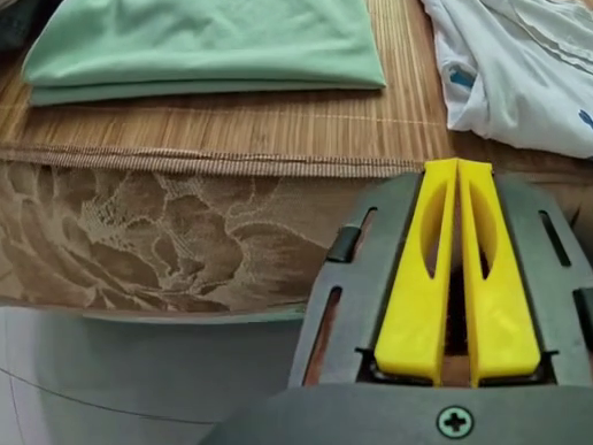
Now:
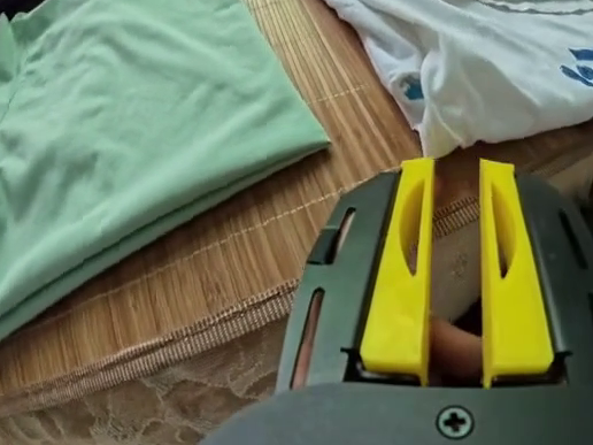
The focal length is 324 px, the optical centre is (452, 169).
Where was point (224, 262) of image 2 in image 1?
[276, 126]
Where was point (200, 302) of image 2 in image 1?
[245, 142]
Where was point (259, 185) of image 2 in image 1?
[323, 91]
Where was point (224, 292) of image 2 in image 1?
[267, 143]
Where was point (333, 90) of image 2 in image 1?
[401, 58]
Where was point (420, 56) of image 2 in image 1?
[472, 59]
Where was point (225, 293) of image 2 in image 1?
[267, 144]
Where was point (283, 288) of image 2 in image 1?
[310, 158]
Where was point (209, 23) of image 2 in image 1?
out of view
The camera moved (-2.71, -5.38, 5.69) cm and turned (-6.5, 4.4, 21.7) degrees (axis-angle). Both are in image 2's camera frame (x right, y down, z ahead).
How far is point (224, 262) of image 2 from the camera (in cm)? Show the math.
In image 1: (276, 126)
Lens distortion: too large to triangulate
Estimated depth ≈ 15.2 cm
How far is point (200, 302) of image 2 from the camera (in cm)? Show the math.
In image 1: (245, 142)
Lens distortion: too large to triangulate
Estimated depth ≈ 13.7 cm
